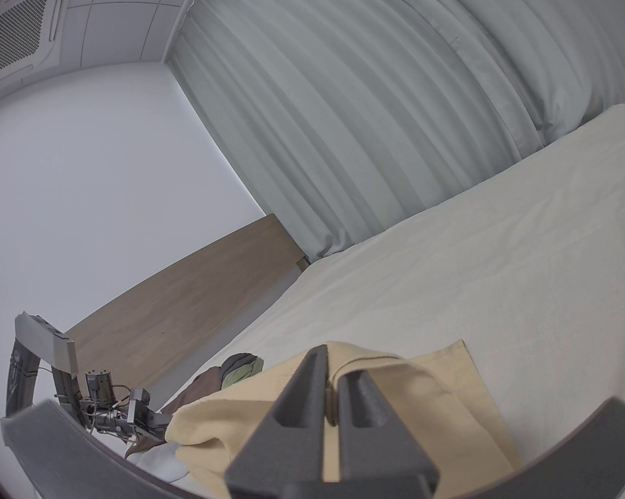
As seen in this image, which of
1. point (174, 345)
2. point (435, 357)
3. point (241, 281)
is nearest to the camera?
point (435, 357)

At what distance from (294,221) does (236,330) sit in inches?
29.79

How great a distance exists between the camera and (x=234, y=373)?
478 millimetres

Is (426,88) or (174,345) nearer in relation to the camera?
(426,88)

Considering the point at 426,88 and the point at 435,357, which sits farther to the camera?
the point at 426,88

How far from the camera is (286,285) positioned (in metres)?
1.314

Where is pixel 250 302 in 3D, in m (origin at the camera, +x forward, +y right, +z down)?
(1.126, -0.351, 0.301)

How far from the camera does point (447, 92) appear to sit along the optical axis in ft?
2.002

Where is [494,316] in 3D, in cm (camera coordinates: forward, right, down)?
(20.4, 24.0, 9.2)

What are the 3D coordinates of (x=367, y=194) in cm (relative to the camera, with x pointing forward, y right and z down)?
(103.1, 28.9, -29.1)

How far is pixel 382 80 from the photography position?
708 millimetres

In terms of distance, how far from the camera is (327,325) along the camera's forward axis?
516 millimetres

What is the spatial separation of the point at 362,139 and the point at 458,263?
2.658 ft

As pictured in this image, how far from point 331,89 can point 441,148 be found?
0.613m

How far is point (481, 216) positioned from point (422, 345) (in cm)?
43.1

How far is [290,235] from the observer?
140.8cm

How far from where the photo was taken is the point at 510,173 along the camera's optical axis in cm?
52.7

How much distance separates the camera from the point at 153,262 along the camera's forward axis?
0.949 m

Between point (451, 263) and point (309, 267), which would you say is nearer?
point (451, 263)

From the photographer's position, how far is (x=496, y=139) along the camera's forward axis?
596 mm

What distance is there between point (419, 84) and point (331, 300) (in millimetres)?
959

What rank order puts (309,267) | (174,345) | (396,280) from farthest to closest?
1. (309,267)
2. (174,345)
3. (396,280)

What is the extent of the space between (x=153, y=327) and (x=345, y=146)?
1.281 metres
